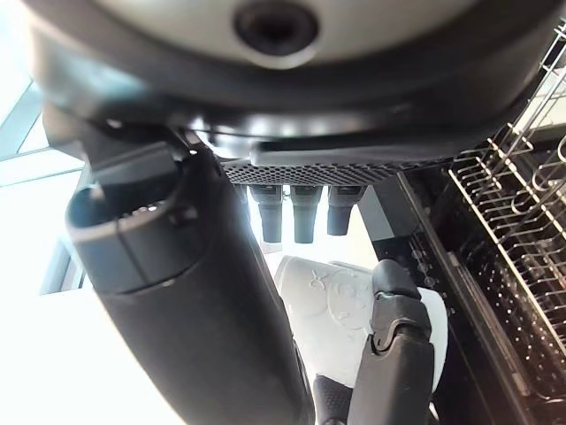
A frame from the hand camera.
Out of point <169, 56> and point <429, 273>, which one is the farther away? Point <429, 273>.
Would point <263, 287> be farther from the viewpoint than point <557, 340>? Nope.
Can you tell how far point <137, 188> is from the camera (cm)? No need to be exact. 5 centimetres.
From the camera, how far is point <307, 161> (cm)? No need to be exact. 6 centimetres.
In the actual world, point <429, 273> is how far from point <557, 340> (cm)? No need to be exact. 19 centimetres.
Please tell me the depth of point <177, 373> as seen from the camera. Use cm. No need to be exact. 6 centimetres.
